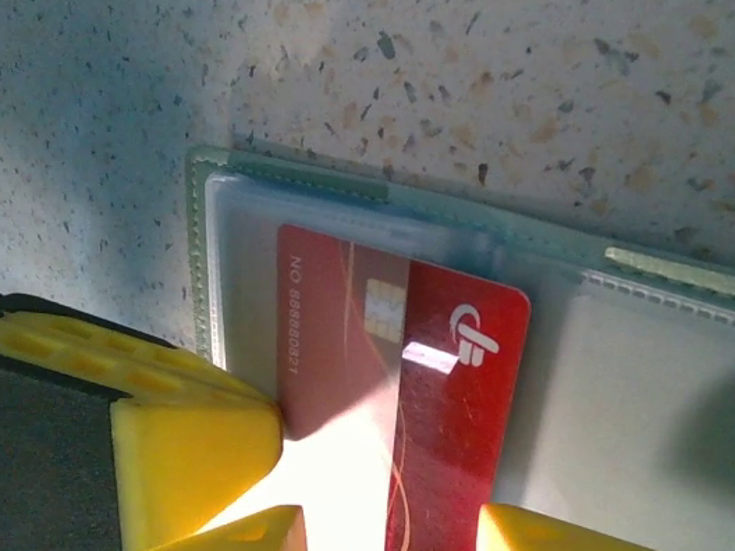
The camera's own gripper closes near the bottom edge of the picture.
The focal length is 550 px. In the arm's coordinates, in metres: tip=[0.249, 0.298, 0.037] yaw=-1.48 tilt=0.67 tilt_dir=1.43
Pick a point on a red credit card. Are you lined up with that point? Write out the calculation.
Red credit card: pixel (401, 351)
Going straight down, the gripper lands at: (443, 486)
Error right in the image ≈ -0.010 m
Error up in the image ≈ 0.026 m
Image right, in the arm's axes = (cos(yaw), sin(yaw)) = (cos(-1.48), sin(-1.48)) = (0.091, -0.996)
Image up, in the arm's axes = (-sin(yaw), cos(yaw)) = (0.996, 0.091)
Move = error right × image right + error up × image up = -0.010 × (0.091, -0.996) + 0.026 × (0.996, 0.091) = (0.025, 0.012) m
New position = tip + move = (0.249, 0.298) + (0.025, 0.012) = (0.274, 0.310) m
Length of the move = √(0.025² + 0.012²) = 0.028 m
Lined up (within 0.02 m)? 0.028 ≥ 0.02, so no
